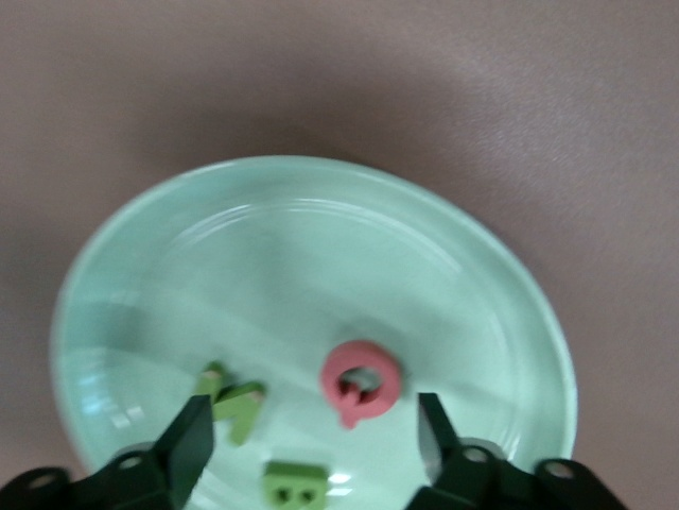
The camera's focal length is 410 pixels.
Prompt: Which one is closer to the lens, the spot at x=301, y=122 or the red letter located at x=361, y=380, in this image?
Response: spot at x=301, y=122

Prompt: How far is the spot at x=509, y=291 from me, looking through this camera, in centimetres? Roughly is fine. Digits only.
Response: 14

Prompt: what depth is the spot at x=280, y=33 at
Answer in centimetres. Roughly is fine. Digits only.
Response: 14

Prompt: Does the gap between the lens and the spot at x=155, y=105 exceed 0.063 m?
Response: yes

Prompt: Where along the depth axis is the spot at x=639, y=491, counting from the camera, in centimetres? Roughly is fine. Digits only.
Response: 17

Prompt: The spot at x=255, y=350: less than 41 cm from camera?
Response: yes

